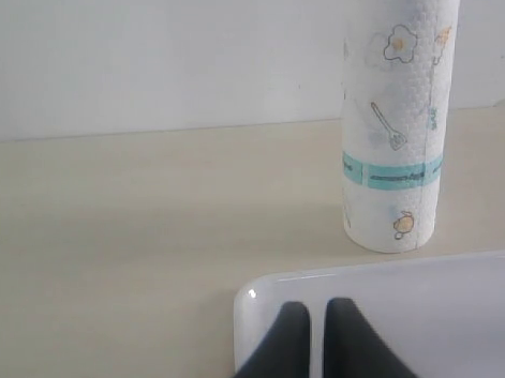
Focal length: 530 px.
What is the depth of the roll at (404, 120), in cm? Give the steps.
True size ≈ 7.9 cm
Endpoints: (342, 119), (446, 121)
Size in the image = √((446 - 342)² + (121 - 119)²) = 104 px
Distance from the camera = focal length × true size / size in the image = 530 × 7.9 / 104 = 40.3 cm
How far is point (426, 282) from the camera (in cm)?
40.8
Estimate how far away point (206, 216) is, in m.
0.495
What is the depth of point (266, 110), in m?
0.665
